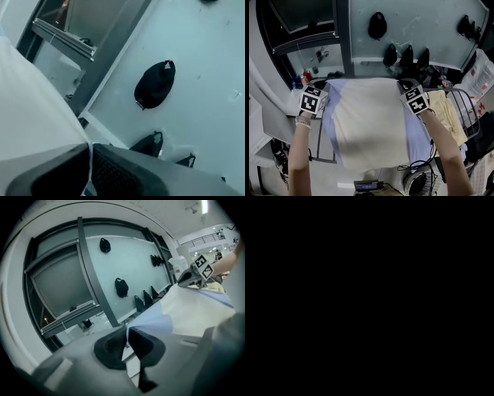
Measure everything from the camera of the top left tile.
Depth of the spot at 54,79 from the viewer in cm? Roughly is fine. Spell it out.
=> One hundred seven centimetres
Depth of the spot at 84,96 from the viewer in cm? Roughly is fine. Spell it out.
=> Sixty-six centimetres
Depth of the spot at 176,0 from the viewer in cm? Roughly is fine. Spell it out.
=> Sixty centimetres
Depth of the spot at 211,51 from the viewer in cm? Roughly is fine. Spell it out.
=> Fifty-six centimetres
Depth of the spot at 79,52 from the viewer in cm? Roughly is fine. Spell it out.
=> Seventy-one centimetres
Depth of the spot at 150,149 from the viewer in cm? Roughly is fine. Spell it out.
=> Sixty-two centimetres
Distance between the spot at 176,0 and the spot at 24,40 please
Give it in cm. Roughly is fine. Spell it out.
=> One hundred twenty-eight centimetres
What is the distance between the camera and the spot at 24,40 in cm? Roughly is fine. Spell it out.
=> Ninety-four centimetres
